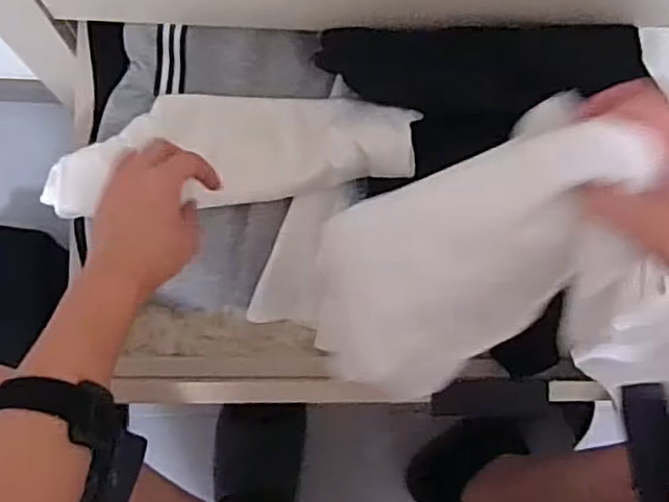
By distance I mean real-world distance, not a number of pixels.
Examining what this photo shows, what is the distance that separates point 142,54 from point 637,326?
0.502 m

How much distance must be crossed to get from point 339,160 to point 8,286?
0.411 meters

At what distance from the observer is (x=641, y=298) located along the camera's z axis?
0.616 metres

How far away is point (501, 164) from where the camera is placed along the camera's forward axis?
0.400 metres

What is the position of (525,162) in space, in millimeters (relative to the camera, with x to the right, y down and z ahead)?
(110, -51, 390)

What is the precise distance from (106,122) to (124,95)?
2.9 centimetres

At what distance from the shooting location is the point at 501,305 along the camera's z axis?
18.95 inches

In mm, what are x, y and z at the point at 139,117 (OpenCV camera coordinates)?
(-165, -113, 574)

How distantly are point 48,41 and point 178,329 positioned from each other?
0.290 meters

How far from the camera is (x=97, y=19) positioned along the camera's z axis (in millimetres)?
590

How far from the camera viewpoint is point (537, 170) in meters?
0.387

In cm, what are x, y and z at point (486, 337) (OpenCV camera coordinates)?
(11.3, 6.5, 50.8)

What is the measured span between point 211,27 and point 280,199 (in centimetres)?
16.9

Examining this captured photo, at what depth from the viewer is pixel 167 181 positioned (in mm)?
465

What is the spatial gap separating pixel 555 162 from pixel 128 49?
404mm

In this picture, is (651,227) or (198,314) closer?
(651,227)

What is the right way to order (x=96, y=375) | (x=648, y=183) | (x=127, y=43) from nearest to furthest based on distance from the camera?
(x=648, y=183)
(x=96, y=375)
(x=127, y=43)

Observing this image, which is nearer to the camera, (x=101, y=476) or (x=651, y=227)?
(x=651, y=227)

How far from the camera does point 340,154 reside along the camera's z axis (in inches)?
23.20

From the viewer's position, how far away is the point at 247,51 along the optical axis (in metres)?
0.622

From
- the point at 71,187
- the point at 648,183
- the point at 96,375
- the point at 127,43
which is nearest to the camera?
the point at 648,183

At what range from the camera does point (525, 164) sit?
39.0 cm

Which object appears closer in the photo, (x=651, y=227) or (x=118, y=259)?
(x=651, y=227)
